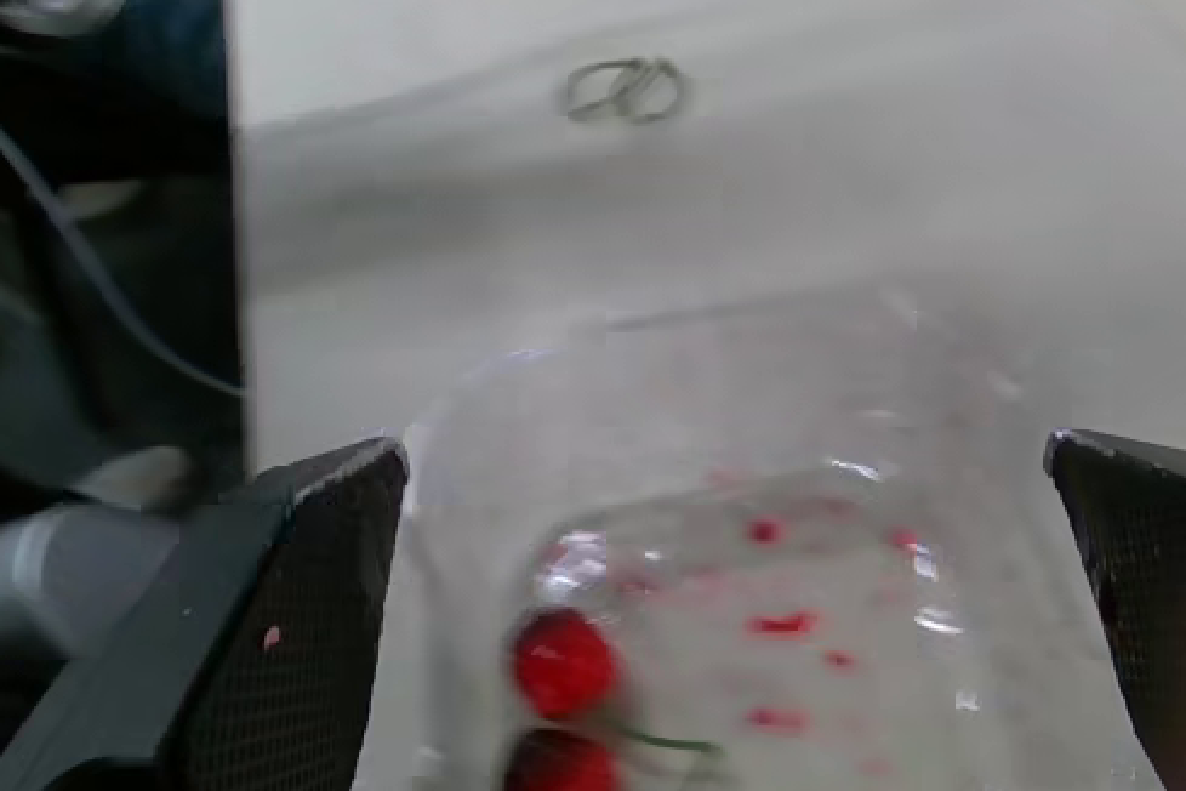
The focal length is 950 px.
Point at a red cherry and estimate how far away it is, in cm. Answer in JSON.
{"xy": [566, 668], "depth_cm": 25.0}
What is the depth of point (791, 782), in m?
0.240
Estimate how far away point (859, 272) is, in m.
0.328
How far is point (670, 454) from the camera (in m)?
0.293
